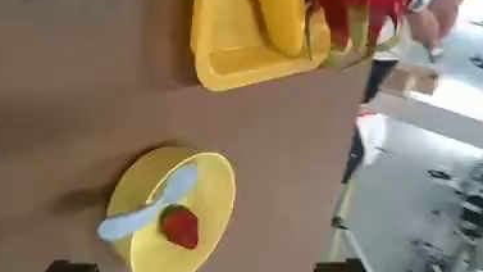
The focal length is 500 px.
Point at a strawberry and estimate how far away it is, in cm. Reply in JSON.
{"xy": [181, 227], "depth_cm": 43.2}
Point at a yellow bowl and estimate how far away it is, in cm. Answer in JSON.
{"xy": [201, 191], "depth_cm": 44.5}
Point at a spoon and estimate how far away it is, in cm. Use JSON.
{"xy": [124, 225], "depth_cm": 32.1}
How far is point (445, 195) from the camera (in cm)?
543.9
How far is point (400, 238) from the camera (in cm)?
503.1
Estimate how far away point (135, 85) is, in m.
0.374
